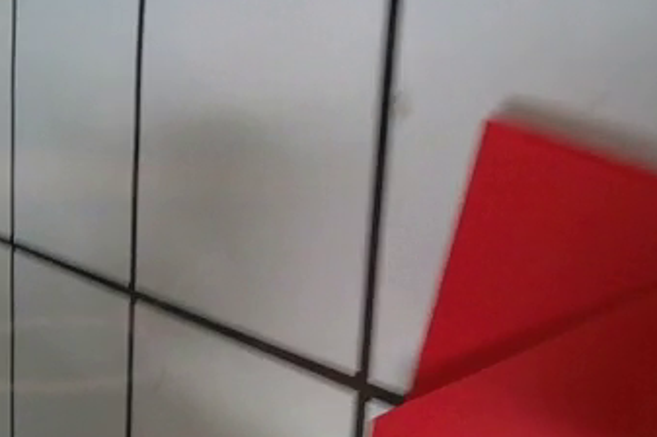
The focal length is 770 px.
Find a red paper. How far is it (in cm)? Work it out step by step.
Location: (566, 231)
Opposite edges: (521, 125), (603, 309)
Span in the image = sqrt((603 - 521)**2 + (309 - 125)**2) = 201 px
Physical span ~ 3.2 cm
Depth = focal length * physical span / span in the image = 770 * 3.2 / 201 = 12.3 cm
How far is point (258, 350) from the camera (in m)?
0.183
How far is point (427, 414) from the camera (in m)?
0.135
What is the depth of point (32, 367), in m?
0.293
